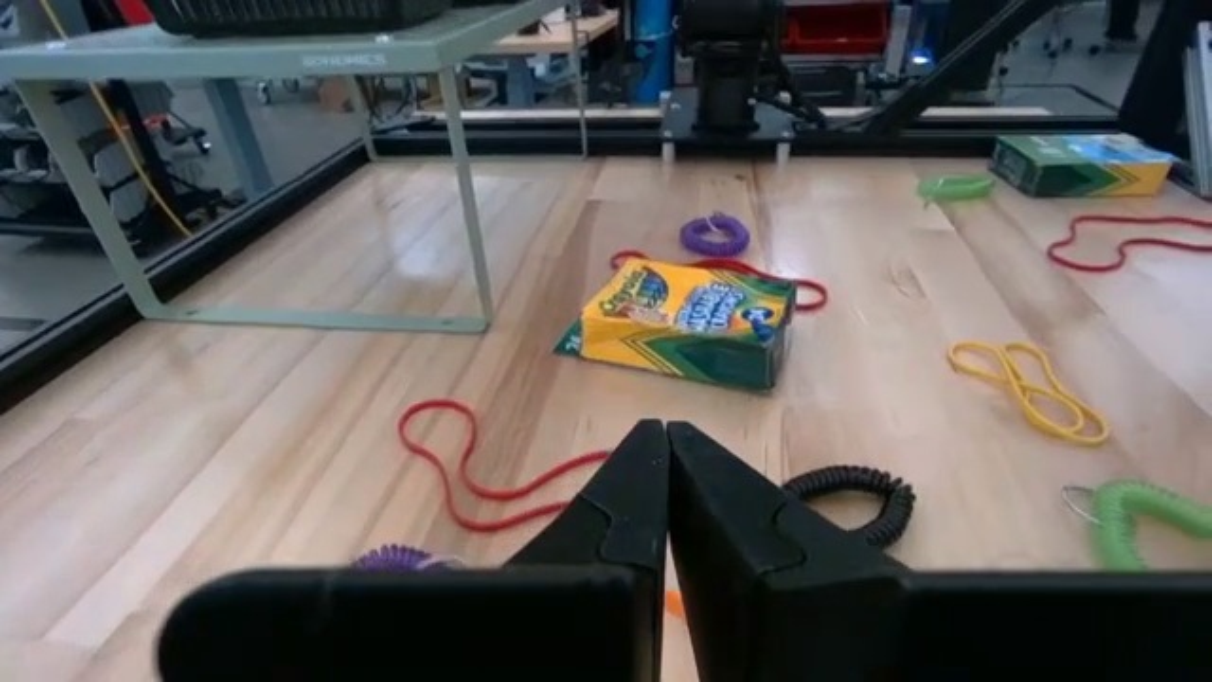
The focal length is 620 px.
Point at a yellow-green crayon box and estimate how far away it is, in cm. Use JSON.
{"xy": [678, 321], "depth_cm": 30.9}
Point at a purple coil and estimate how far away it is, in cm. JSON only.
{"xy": [712, 235], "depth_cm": 43.6}
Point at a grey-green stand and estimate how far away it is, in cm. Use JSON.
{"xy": [141, 53], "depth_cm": 28.5}
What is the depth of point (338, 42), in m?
0.281
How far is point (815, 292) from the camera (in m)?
0.371
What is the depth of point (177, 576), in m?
0.223
